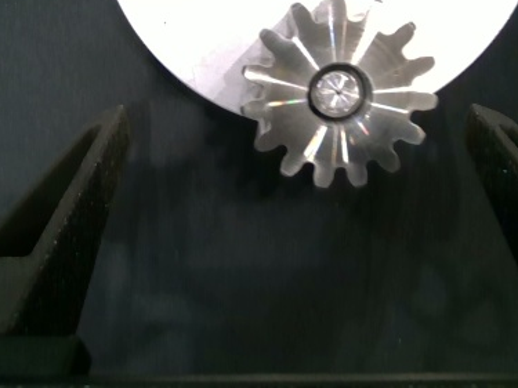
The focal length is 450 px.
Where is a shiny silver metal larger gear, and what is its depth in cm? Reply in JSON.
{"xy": [333, 107], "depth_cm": 11.3}
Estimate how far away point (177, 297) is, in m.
0.167
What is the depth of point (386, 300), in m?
0.166
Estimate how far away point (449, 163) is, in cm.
15.4
